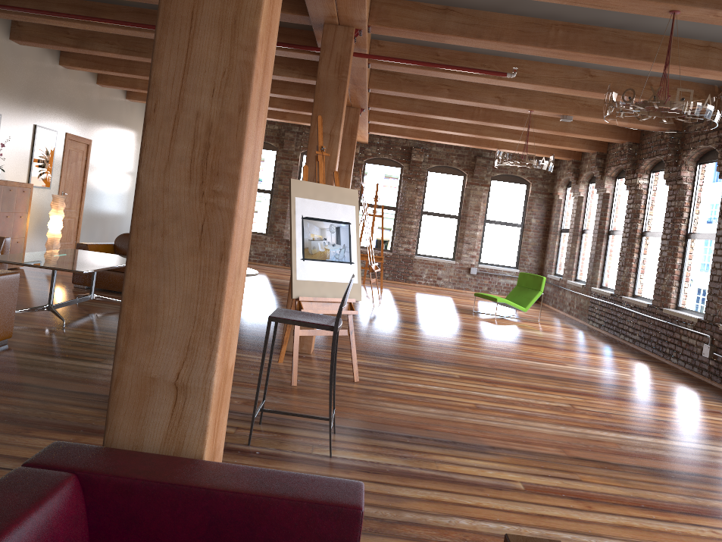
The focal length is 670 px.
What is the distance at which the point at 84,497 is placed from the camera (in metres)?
1.70

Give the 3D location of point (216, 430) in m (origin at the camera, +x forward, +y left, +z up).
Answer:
(2.03, 0.43, -0.48)

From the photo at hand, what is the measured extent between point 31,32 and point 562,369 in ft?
26.7

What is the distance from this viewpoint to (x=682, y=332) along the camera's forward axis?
27.9 ft

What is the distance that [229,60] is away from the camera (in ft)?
6.04

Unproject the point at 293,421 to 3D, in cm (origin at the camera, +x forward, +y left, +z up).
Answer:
(428, 42, -94)

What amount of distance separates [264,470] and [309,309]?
11.3ft

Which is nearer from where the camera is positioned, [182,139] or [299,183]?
[182,139]

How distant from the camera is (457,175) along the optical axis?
15548mm

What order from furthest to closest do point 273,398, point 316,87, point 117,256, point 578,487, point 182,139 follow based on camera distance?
point 117,256, point 316,87, point 273,398, point 578,487, point 182,139

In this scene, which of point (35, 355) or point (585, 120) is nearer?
point (35, 355)

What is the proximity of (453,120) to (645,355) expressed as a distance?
4.59 metres

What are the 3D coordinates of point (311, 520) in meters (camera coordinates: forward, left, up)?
(1.69, 0.12, -0.62)

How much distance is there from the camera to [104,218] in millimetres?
13305

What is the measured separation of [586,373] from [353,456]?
4297 mm

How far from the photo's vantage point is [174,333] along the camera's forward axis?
1.90 meters

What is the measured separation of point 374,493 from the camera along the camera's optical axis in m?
3.32

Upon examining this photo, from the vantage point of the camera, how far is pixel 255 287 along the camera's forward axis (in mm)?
11035

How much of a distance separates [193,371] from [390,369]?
14.3ft

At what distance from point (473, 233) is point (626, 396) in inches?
366

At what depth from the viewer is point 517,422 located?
494cm

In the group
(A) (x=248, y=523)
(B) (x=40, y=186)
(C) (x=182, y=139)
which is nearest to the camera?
(A) (x=248, y=523)

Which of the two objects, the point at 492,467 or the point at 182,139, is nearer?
the point at 182,139
